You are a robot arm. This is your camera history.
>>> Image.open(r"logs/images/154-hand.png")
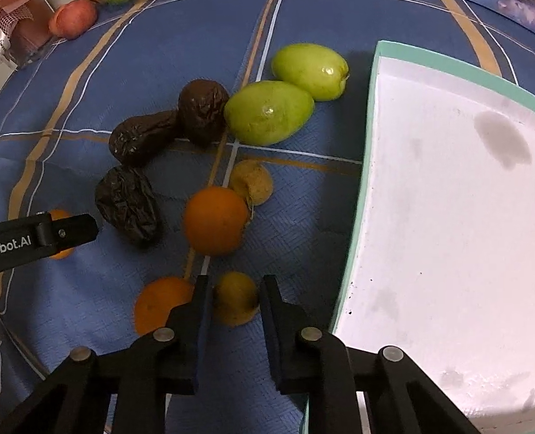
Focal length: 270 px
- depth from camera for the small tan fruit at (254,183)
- 14.2 centimeters
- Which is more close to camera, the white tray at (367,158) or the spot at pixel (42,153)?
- the white tray at (367,158)
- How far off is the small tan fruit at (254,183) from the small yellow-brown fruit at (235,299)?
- 6.0 centimeters
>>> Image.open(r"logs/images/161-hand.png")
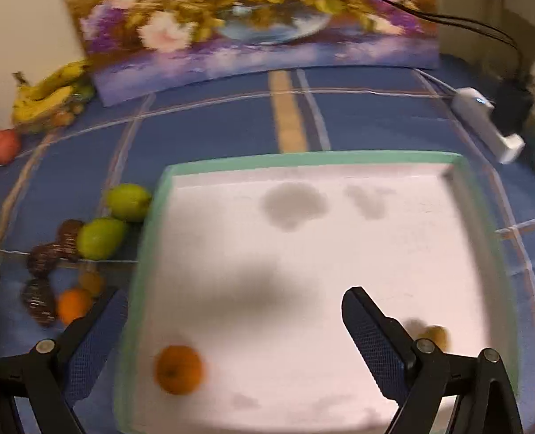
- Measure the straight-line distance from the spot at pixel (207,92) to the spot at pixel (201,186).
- 17.8 centimeters
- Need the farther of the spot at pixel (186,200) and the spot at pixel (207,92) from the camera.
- the spot at pixel (207,92)
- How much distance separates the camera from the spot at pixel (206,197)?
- 24.6 centimeters
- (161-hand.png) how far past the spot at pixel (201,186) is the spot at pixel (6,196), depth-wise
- 4.7 centimeters
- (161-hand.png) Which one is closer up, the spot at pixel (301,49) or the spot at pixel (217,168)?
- the spot at pixel (217,168)
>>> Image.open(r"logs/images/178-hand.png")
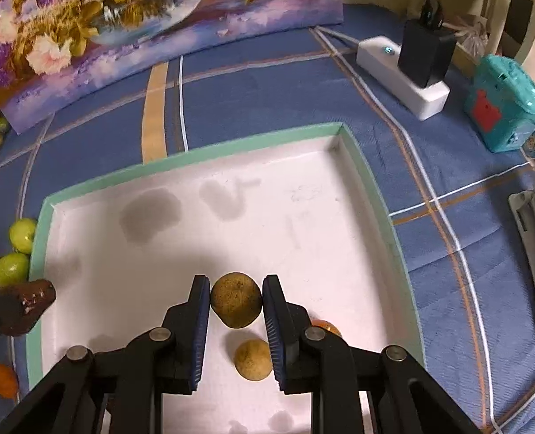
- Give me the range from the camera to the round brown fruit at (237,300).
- 11.1 centimeters
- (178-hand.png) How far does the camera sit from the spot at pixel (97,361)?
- 6.0 centimeters
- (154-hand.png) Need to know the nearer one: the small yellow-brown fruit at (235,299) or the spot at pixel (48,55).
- the small yellow-brown fruit at (235,299)
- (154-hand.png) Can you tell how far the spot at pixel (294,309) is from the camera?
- 9.4 centimeters
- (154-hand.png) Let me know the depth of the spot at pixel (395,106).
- 15.9 centimeters
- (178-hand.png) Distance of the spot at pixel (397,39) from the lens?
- 30.6 centimeters
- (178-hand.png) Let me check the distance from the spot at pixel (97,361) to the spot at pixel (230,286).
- 6.4 centimeters
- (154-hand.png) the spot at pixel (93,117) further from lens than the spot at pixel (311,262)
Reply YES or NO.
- YES
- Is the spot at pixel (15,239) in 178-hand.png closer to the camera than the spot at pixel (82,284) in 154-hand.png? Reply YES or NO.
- NO
